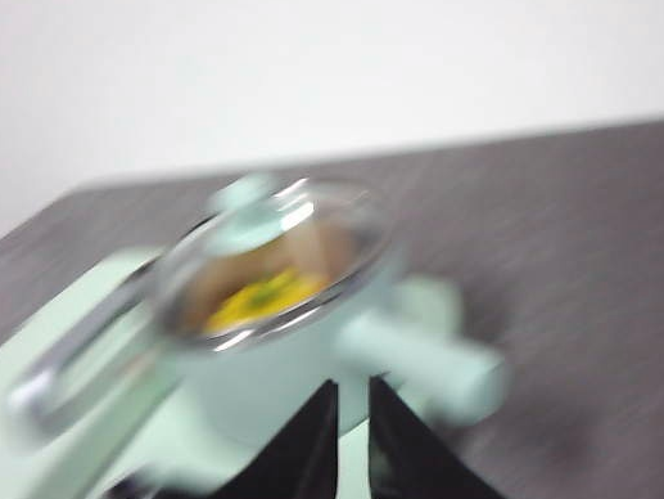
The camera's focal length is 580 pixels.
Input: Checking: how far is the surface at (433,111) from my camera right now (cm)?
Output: The surface at (433,111) sits about 76.9cm away.
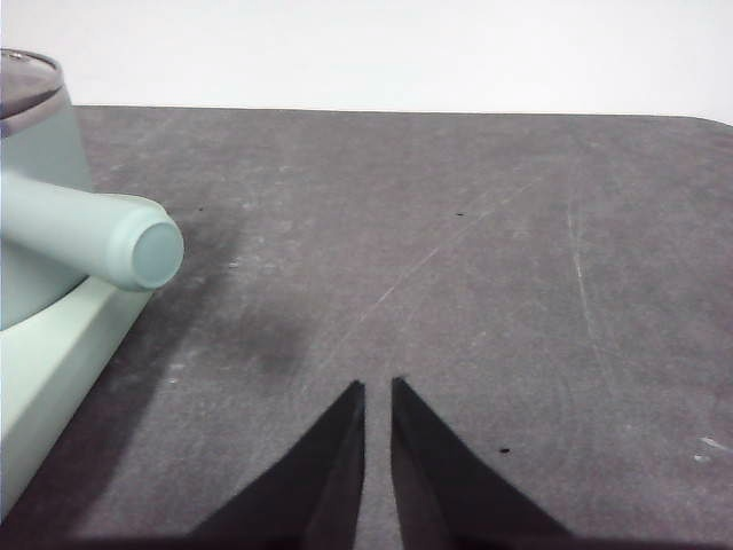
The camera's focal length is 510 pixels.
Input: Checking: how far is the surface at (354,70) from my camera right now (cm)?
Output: The surface at (354,70) sits about 66.3cm away.
